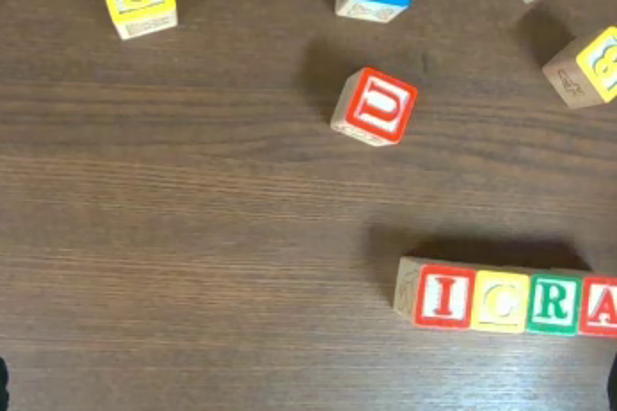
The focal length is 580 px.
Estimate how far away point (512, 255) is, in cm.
32.8
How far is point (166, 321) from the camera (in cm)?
29.6
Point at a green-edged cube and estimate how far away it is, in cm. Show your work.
Location: (557, 289)
Opposite edges: (551, 333), (557, 275)
Size in pixels = √((557 - 551)² + (333 - 275)²) = 58 px
Physical size ≈ 3.0 cm
Distance = focal length · physical size / size in pixels = 580 · 3.0 / 58 = 30.0 cm
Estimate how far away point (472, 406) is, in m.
0.32
